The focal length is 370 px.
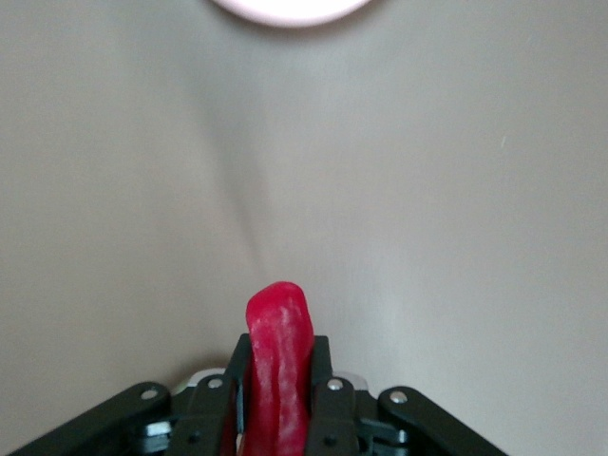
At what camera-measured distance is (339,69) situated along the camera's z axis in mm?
299

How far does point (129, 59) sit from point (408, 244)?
283mm

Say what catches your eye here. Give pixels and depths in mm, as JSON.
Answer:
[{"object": "red flesh", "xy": [278, 370], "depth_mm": 138}]

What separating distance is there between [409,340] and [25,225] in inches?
14.64

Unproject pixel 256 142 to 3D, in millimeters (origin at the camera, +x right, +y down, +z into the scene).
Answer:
(-42, -76, 313)

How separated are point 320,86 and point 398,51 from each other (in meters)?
0.068

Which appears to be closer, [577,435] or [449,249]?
[449,249]

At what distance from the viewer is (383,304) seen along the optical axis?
1.128 feet

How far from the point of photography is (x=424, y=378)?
360 mm

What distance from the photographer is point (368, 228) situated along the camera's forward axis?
12.91 inches

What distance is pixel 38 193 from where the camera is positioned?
1.065ft

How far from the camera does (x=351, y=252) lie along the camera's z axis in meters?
0.333

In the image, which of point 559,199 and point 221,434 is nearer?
point 221,434

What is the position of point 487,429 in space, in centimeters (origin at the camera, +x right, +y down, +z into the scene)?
(18.4, 20.2, 37.2)

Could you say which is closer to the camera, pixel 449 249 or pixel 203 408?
pixel 203 408

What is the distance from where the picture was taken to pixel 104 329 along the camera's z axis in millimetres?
353

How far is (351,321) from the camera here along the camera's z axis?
34.8cm

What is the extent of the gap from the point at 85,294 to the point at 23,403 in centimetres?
14.3
